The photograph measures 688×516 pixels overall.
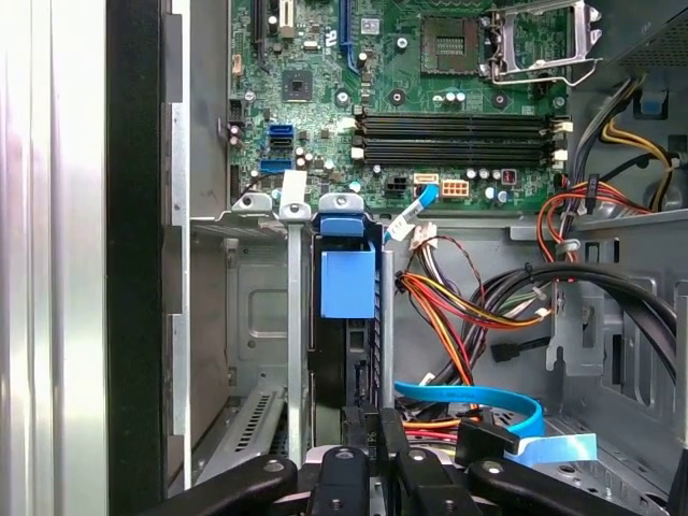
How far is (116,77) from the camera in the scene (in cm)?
14.7

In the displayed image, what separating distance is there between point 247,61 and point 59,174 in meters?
0.17

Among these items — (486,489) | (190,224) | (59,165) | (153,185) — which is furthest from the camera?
(59,165)

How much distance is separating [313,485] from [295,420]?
0.210 ft

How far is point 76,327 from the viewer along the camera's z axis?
1.056 feet

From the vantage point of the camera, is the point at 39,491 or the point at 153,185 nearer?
the point at 153,185

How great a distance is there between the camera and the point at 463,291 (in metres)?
0.32

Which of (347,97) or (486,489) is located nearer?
(486,489)

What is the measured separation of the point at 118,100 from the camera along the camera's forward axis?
5.80 inches

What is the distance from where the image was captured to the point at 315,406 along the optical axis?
171mm

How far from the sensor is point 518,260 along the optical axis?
1.060 ft

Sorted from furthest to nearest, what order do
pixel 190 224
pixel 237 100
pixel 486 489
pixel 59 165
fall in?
pixel 59 165, pixel 237 100, pixel 190 224, pixel 486 489

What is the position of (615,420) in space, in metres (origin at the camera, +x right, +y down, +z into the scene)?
(0.169, 0.096, 0.261)

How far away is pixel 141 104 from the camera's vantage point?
14.8 centimetres

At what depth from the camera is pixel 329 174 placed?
304 millimetres

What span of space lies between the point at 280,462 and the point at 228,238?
0.22 metres

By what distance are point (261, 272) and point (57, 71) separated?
0.22 metres

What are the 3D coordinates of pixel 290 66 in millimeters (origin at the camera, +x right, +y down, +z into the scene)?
(-37, -143, 304)

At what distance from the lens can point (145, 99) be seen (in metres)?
0.15

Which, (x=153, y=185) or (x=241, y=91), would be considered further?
(x=241, y=91)

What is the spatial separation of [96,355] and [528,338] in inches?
13.03

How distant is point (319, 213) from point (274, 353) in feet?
0.60

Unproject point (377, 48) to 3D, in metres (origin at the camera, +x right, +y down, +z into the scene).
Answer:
(0.026, -0.157, 0.306)
